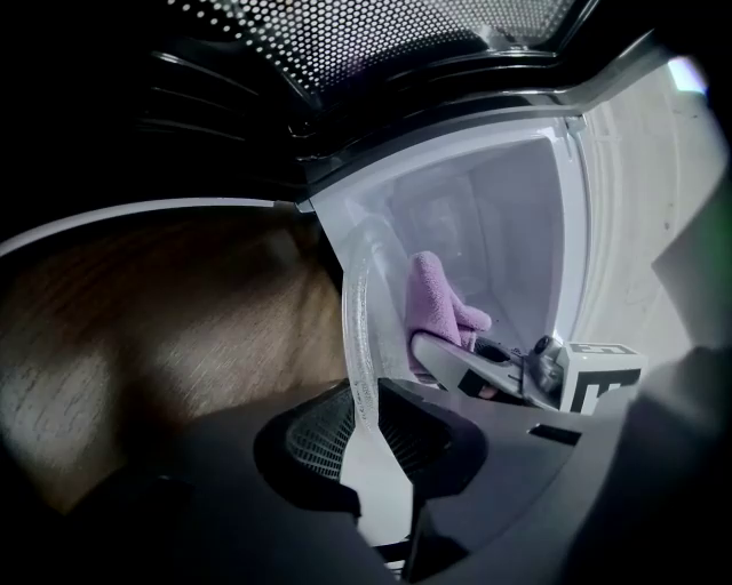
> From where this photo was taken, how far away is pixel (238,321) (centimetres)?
Roughly 8.5 cm
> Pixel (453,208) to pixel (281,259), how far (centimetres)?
Roughly 36.0 cm
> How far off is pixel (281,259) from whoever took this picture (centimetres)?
Roughly 12.5 cm
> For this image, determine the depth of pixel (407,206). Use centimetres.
Roughly 35.2 cm
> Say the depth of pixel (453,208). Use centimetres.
Roughly 32.5 cm
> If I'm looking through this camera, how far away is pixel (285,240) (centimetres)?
Roughly 13.2 cm
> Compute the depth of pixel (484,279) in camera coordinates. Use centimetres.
Roughly 36.7 cm
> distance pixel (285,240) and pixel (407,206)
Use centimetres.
Roughly 31.1 cm
